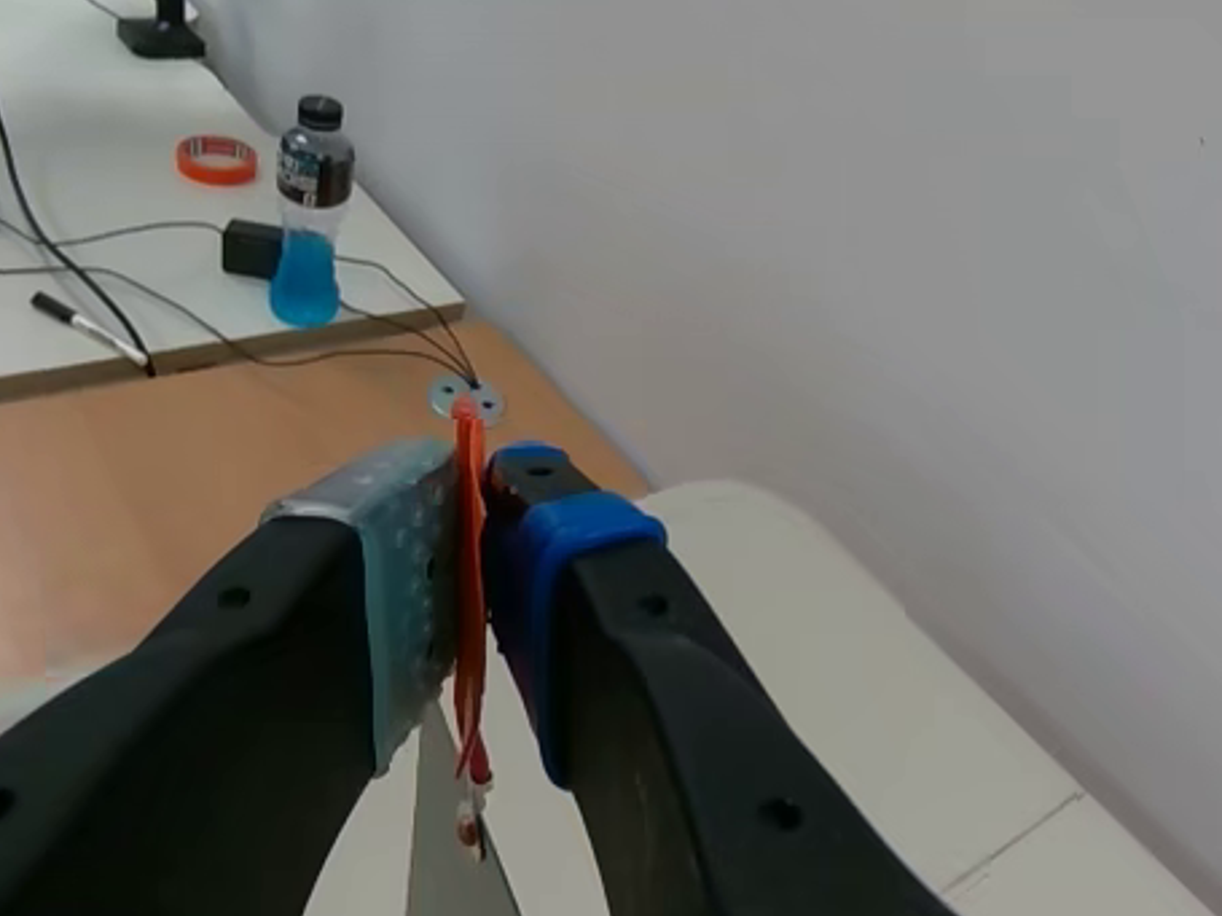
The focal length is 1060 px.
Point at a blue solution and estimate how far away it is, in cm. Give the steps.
Pixel: (302, 288)
Opposite edges: (304, 232), (304, 326)
Size in pixels = 326 − 232 = 94 px
Actual size ≈ 9.3 cm
Depth = focal length × actual size ÷ size in pixels = 1060 × 9.3 ÷ 94 = 104.9 cm
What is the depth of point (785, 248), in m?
0.80
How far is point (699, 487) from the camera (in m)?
0.66
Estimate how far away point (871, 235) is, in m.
0.74
